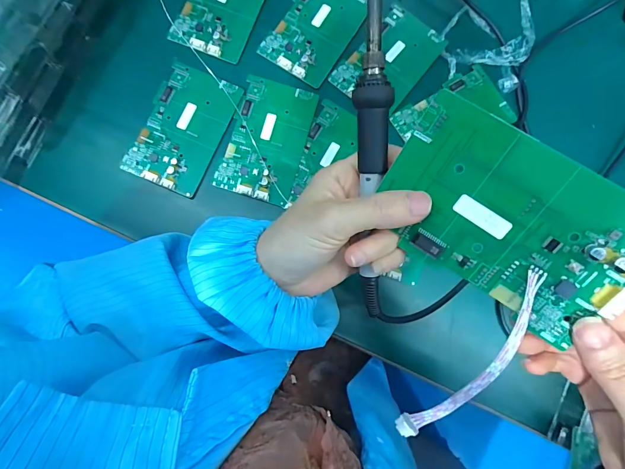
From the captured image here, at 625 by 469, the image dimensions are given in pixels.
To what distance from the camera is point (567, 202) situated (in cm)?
17.1

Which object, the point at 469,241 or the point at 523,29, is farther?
the point at 523,29

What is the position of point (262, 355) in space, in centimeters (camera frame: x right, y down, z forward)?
(-3.6, 8.9, 25.8)

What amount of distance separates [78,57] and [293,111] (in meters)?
0.222

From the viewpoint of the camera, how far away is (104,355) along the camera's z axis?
22.4 cm

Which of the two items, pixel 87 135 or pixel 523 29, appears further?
pixel 523 29

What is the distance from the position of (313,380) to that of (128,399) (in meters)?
0.241

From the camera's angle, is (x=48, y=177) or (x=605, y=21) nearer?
(x=48, y=177)

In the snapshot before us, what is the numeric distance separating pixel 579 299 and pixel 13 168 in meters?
0.468

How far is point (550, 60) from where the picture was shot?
1.398ft

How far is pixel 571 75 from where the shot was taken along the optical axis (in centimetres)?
43.7

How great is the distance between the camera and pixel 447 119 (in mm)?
179

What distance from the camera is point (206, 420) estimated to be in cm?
18.4

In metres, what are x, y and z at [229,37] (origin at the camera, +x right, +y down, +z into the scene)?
(-0.091, -0.217, 0.386)

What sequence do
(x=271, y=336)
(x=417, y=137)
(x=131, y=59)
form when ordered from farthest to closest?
(x=131, y=59)
(x=271, y=336)
(x=417, y=137)

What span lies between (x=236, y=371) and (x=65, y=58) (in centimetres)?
34.5

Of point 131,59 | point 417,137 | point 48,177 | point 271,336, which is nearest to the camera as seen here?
point 417,137

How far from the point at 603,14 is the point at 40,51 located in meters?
0.646

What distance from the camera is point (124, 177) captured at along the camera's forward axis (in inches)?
14.40

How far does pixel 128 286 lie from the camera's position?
25.0 centimetres

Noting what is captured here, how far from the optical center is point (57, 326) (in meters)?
0.238

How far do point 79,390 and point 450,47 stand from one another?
0.477m

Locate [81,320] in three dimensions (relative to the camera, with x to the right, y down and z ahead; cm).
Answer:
(-15.8, 5.9, 24.0)
